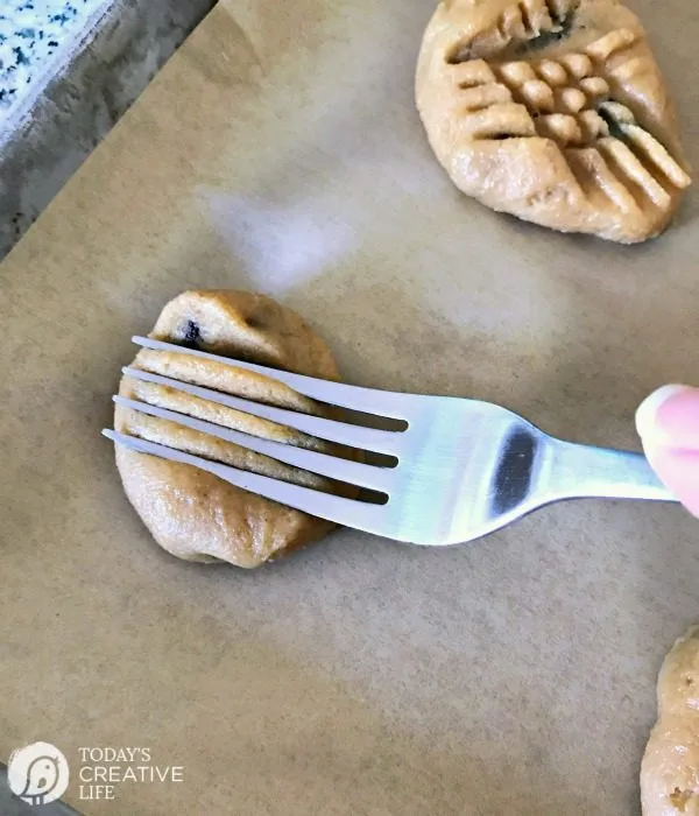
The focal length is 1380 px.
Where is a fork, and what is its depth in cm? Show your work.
Pixel: (429, 454)
Endpoints: (107, 430), (671, 500)
Size in the image = sqrt((671 - 107)^2 + (500 - 430)^2) = 568 px
Physical size: about 10.2 cm
Distance = focal length * physical size / size in the image = 1380 * 10.2 / 568 = 24.8 cm
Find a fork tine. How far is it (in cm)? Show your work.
Pixel: (287, 416)
Endpoints: (121, 370), (399, 447)
Size in the image = sqrt((399 - 121)^2 + (447 - 370)^2) = 288 px
Physical size: about 5.2 cm
Distance = focal length * physical size / size in the image = 1380 * 5.2 / 288 = 24.9 cm
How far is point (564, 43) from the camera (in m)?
0.287
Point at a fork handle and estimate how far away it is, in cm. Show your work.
Pixel: (601, 473)
Endpoints: (545, 464), (676, 499)
Size in the image = sqrt((676 - 545)^2 + (499 - 464)^2) = 136 px
Physical size: about 2.3 cm
Distance = focal length * physical size / size in the image = 1380 * 2.3 / 136 = 23.3 cm
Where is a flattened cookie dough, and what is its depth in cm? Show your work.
Pixel: (198, 492)
Endpoints: (212, 560), (233, 292)
Size in the image = sqrt((233 - 212)^2 + (560 - 292)^2) = 269 px
Physical size: about 4.9 cm
Distance = focal length * physical size / size in the image = 1380 * 4.9 / 269 = 25.1 cm
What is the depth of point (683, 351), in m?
0.279
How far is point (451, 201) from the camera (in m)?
0.288
